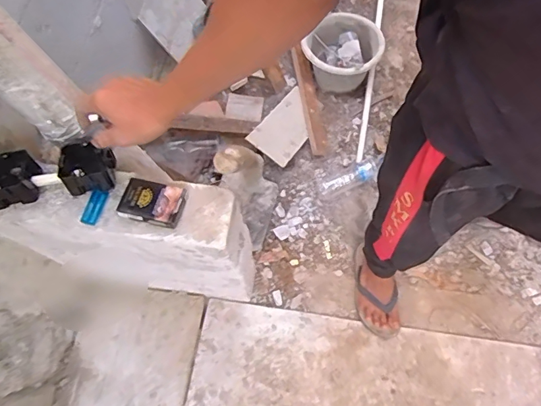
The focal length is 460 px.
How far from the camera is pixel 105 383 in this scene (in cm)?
111.5

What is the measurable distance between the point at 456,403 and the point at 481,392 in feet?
0.23

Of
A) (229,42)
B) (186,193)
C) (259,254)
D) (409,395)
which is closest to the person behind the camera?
(229,42)

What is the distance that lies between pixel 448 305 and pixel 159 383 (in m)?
0.77

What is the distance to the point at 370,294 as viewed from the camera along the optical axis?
47.01 inches

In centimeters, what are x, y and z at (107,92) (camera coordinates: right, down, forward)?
(-19.5, -13.3, 55.6)

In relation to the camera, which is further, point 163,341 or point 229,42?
point 163,341

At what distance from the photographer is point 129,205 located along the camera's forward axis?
666 millimetres

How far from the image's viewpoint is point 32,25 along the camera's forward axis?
0.88 meters

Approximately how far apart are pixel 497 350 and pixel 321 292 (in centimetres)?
47.7

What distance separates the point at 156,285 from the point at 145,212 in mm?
536

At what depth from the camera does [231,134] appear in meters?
1.35

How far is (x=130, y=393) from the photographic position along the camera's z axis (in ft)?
3.63

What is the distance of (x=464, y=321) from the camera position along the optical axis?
1.19 m

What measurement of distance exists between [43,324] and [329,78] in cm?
103.6

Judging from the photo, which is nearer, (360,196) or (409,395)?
(409,395)

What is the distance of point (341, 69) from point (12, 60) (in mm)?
1007

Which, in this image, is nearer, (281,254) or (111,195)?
(111,195)

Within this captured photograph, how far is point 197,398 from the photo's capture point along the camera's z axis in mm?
1115

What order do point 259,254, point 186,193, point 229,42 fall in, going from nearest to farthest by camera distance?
point 229,42
point 186,193
point 259,254

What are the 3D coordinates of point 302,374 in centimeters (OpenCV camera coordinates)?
(8.0, 43.1, 114.3)

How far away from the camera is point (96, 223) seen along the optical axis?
68.6 cm

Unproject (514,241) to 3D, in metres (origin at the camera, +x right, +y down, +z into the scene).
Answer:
(0.685, 0.108, 1.255)
